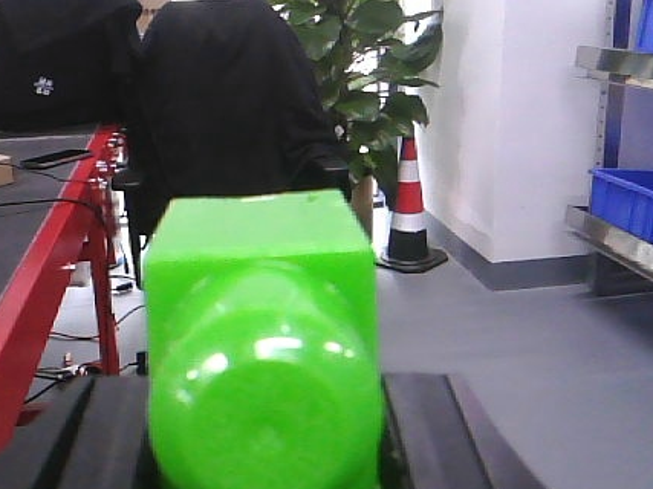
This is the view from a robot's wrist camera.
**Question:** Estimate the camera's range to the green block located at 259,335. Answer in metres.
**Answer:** About 0.087 metres.

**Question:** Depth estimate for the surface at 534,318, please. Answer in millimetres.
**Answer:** About 2567 millimetres.

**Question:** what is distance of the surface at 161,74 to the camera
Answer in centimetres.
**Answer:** About 204.7 centimetres.

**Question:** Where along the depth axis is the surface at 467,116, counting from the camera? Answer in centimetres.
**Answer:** About 277.2 centimetres.

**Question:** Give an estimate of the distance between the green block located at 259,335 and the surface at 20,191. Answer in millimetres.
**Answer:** About 1452 millimetres.

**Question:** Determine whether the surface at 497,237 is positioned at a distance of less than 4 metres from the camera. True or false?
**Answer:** True.

